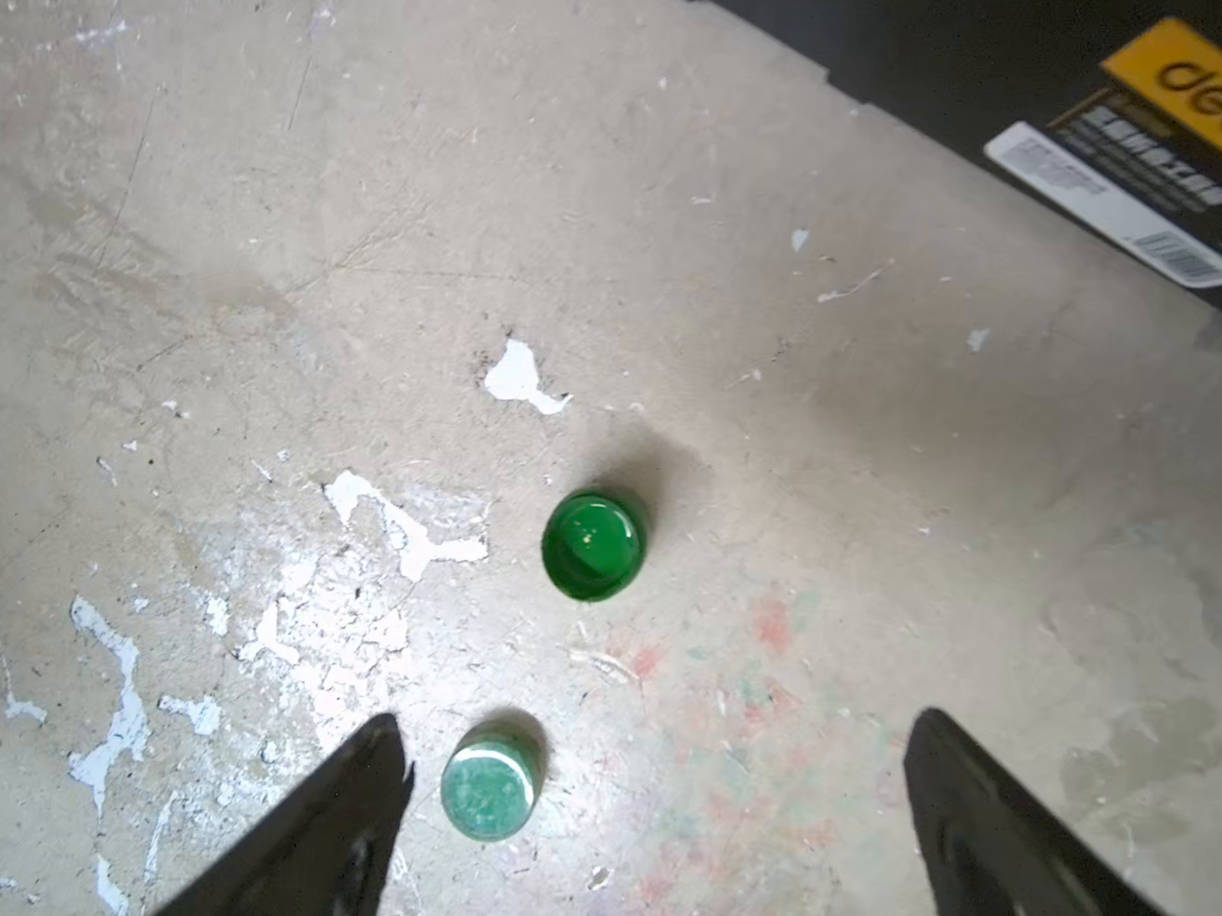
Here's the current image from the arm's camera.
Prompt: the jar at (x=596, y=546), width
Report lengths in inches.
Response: 1.3

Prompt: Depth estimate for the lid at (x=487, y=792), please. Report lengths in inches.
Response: 7.6

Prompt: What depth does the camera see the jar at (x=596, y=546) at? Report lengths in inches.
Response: 6.9

